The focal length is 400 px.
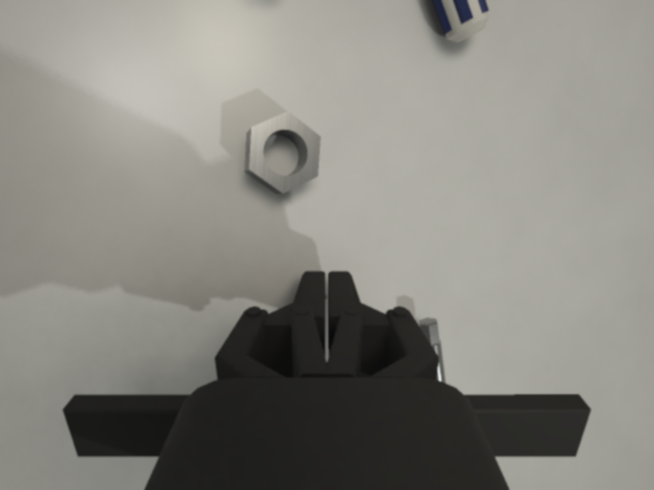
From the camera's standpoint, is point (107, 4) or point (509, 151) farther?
point (509, 151)

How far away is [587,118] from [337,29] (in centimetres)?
14.1

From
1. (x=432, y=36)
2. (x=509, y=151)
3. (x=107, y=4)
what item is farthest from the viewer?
(x=509, y=151)

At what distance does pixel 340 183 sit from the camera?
16.7 centimetres

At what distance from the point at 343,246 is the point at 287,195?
0.107 feet

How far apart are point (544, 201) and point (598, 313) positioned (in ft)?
0.256

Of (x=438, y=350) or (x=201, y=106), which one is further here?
(x=438, y=350)

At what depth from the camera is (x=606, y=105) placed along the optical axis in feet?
0.691

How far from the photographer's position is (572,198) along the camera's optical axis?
0.689 ft

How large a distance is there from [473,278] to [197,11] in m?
0.163

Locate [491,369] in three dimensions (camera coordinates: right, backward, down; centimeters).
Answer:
(8.4, -20.5, 6.4)

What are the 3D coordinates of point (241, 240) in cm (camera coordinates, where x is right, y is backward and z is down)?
(-3.4, -15.6, -0.2)

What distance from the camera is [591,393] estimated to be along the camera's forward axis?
23.1 cm

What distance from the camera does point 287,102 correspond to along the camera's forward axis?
156mm

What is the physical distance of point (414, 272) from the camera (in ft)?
0.602

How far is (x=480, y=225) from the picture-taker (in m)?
0.193

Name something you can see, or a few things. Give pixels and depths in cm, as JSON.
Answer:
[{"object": "nut", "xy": [301, 143], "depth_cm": 15.0}]

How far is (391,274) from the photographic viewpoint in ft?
0.590
